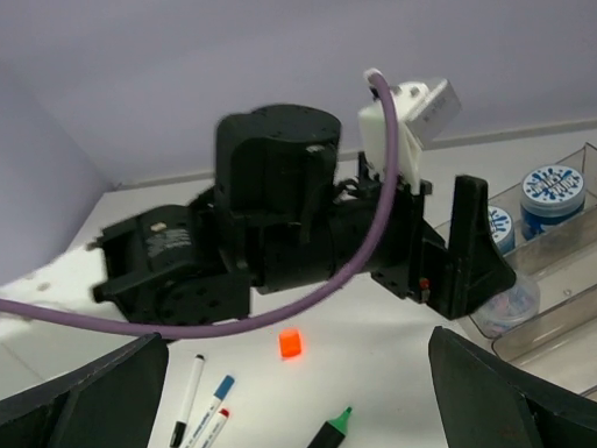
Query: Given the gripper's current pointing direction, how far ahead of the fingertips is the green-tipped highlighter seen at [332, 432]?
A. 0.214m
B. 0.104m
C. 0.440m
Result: B.
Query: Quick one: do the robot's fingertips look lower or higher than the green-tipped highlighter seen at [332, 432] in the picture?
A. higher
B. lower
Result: A.
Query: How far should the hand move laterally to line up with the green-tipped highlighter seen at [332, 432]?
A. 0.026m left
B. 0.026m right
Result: B.
